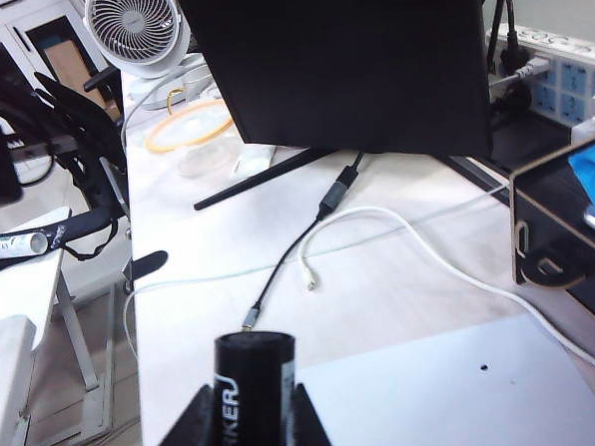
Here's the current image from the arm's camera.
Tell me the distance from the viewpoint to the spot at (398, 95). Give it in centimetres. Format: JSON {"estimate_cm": 48.0}
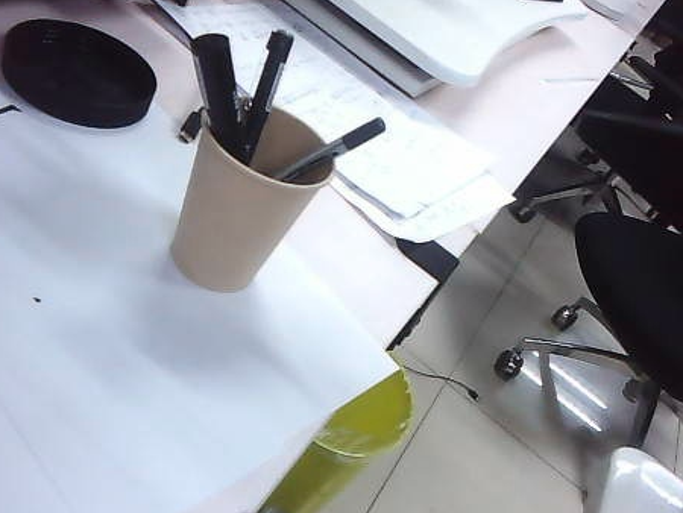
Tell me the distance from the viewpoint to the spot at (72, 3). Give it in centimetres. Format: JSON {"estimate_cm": 55.1}
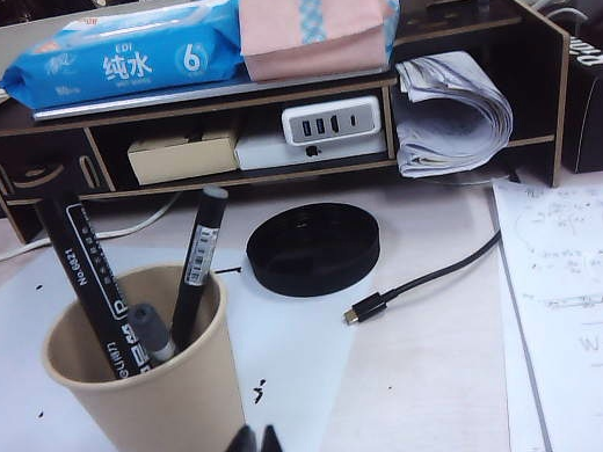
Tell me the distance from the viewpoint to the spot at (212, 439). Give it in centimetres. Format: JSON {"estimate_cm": 22.8}
